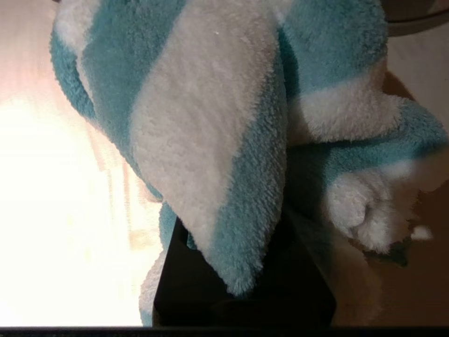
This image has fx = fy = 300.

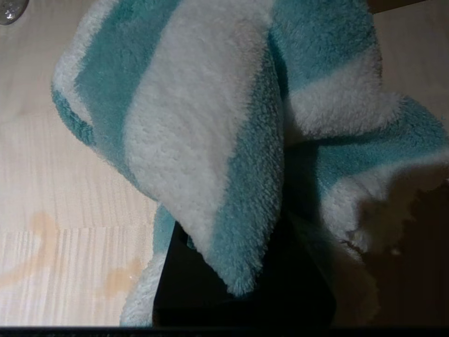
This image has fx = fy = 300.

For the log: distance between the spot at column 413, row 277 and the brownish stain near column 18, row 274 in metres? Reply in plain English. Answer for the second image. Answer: Around 0.350 m, point to point.
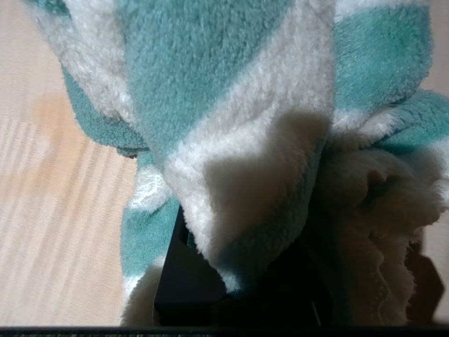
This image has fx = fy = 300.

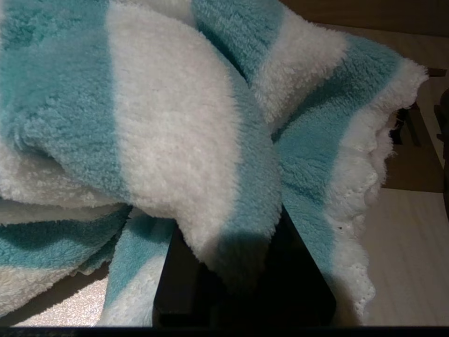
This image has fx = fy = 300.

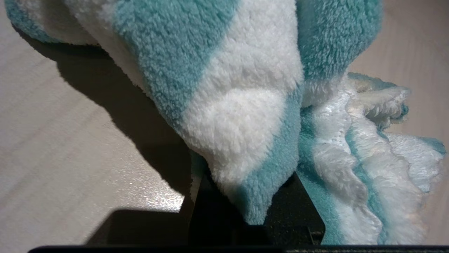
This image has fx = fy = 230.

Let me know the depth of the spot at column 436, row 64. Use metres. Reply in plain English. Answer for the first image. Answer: It's roughly 0.213 m from the lens.
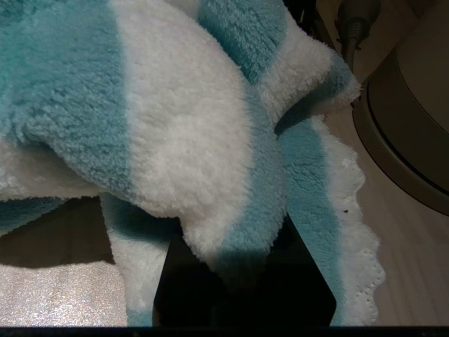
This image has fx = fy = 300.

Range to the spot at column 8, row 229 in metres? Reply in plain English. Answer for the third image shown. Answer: 0.165 m.
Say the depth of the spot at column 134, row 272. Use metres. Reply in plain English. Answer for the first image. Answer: Depth: 0.261 m.
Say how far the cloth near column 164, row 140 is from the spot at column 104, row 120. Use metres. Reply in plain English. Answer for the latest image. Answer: 0.016 m or so.
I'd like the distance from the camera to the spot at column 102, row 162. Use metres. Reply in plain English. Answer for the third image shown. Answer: Roughly 0.157 m from the viewpoint.
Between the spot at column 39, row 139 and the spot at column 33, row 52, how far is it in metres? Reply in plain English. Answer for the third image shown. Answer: Best guess: 0.052 m.
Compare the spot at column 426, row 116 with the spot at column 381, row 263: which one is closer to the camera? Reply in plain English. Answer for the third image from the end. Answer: Should be the spot at column 381, row 263.
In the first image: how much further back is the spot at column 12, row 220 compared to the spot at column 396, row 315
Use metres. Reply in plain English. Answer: by 0.102 m
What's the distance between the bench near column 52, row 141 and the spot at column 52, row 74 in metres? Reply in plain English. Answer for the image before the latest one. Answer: My estimate is 0.035 m.
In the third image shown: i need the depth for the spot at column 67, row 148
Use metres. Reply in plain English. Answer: 0.161 m, roughly.
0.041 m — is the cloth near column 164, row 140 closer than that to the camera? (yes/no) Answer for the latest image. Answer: No.
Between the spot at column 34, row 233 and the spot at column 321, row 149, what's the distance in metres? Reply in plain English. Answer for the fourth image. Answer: The distance is about 0.120 m.
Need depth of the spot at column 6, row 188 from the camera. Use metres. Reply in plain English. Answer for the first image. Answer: Depth: 0.315 m.
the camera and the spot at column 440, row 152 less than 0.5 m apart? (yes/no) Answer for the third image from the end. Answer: Yes.
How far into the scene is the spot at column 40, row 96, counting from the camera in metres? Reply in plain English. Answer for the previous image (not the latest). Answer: That's 0.110 m.
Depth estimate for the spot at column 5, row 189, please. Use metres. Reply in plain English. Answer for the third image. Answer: It's roughly 0.167 m from the lens.
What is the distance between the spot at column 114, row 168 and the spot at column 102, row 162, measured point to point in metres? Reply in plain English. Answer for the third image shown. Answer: The distance is about 0.008 m.
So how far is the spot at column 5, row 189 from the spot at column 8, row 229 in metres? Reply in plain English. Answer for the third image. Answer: Around 0.023 m.
